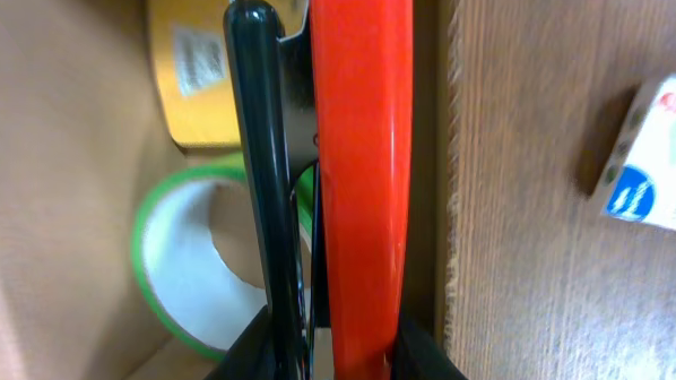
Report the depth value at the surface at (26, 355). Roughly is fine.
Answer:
Approx. 12 centimetres.
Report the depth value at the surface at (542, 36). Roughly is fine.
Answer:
Approx. 15 centimetres.
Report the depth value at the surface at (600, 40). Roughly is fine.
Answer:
Approx. 14 centimetres.
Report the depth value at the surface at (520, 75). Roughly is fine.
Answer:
Approx. 15 centimetres.
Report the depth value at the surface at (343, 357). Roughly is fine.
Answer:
Approx. 8 centimetres.
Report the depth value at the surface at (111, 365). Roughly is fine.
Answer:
Approx. 15 centimetres.
